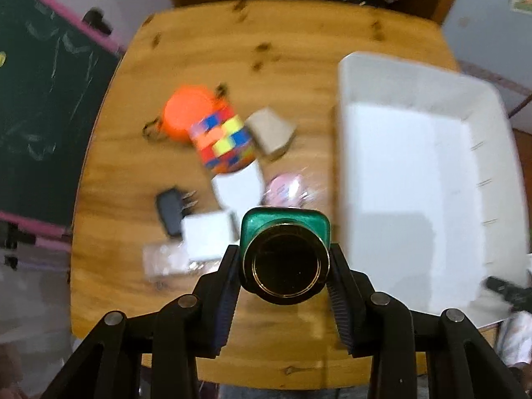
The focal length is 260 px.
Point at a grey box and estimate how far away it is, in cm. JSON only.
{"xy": [270, 133], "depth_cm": 30.6}
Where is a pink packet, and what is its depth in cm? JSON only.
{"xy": [285, 189], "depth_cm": 29.3}
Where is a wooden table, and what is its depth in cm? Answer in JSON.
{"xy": [181, 45], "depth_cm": 38.8}
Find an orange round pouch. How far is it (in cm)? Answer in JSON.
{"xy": [183, 112], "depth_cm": 29.6}
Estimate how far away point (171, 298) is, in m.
0.275
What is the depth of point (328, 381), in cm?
24.3
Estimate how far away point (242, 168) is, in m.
0.318
